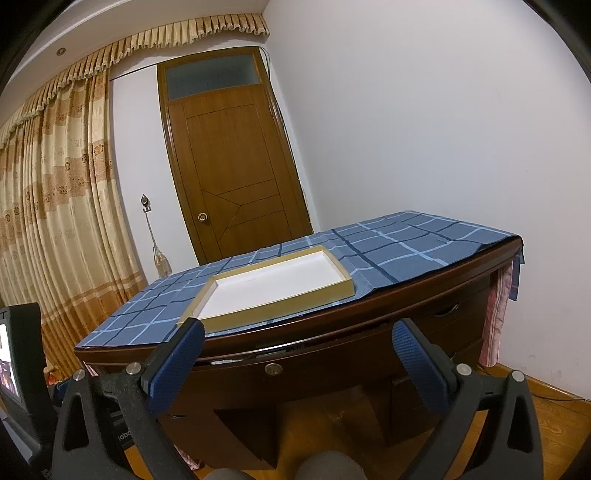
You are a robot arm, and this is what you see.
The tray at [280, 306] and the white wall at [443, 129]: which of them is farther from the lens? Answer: It would be the white wall.
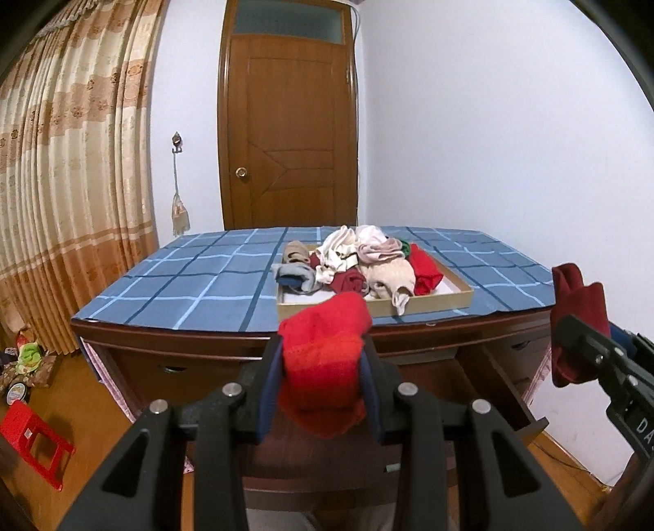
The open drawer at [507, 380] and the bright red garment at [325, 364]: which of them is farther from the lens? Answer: It would be the open drawer.
